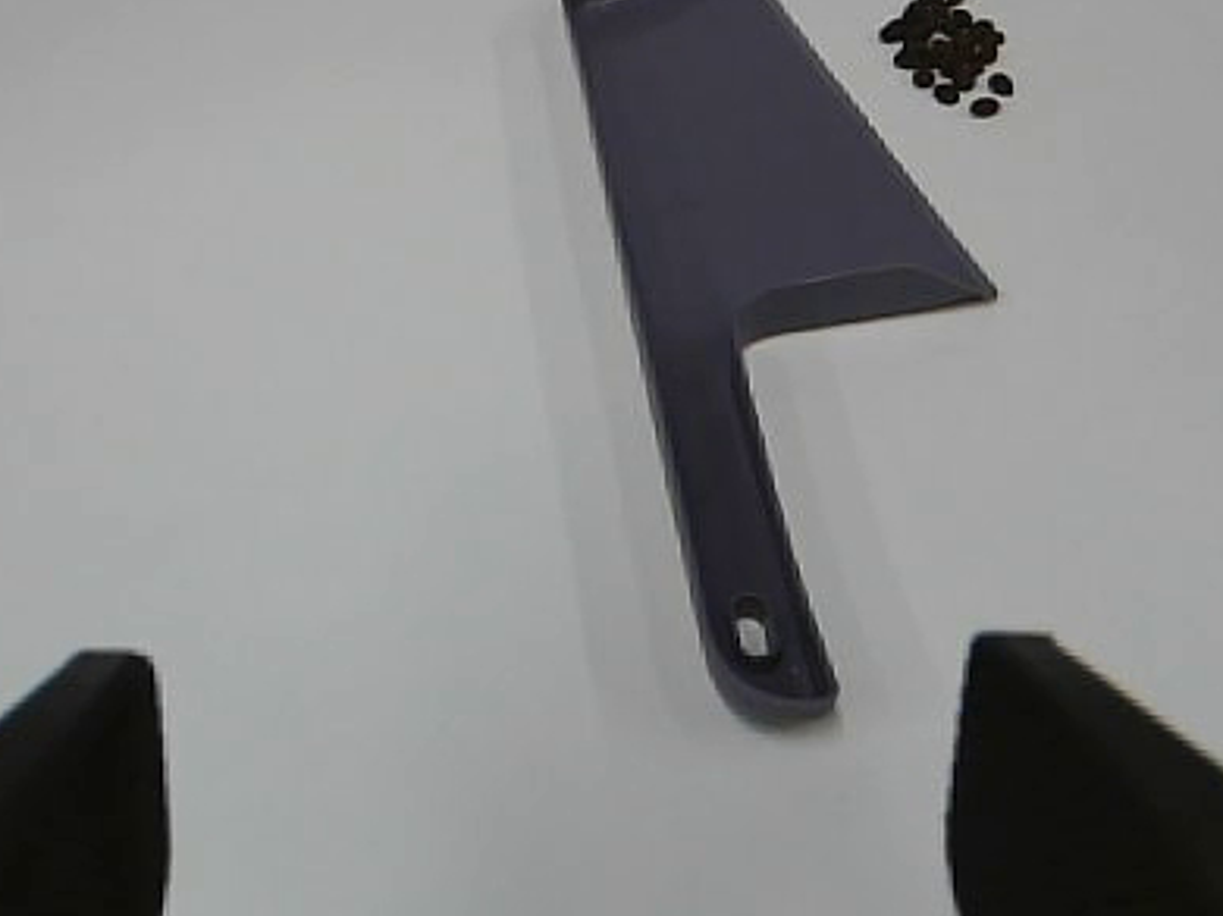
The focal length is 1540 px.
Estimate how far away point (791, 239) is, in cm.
51.2
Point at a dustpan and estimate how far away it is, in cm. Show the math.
Position in the image: (760, 243)
Edges: (640, 348), (984, 273)
Span in pixels = √((984 - 640)² + (348 - 273)²) = 352 px
Real span ≈ 11.5 cm
Depth = focal length · real span / span in pixels = 1540 · 11.5 / 352 = 50.3 cm
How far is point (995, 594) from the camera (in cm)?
42.5
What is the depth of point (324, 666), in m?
0.427
